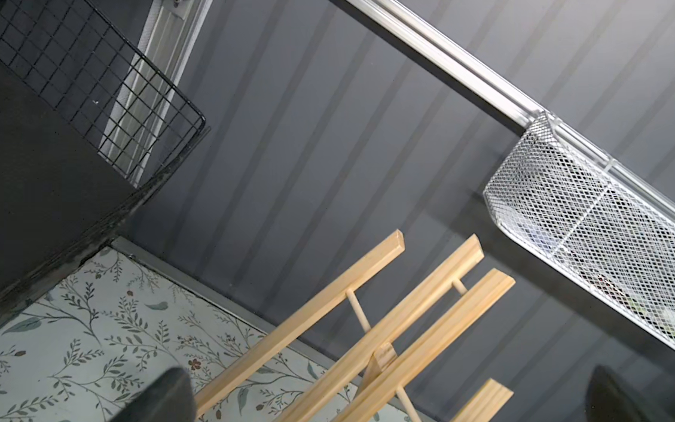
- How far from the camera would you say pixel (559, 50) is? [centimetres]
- about 43.0 centimetres
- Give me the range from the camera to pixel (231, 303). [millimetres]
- about 648 millimetres
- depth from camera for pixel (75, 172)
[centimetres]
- about 27.5 centimetres
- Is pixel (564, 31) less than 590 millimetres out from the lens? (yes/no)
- yes
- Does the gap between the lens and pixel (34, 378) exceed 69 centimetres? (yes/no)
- no
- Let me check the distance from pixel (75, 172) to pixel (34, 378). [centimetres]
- about 29.1 centimetres
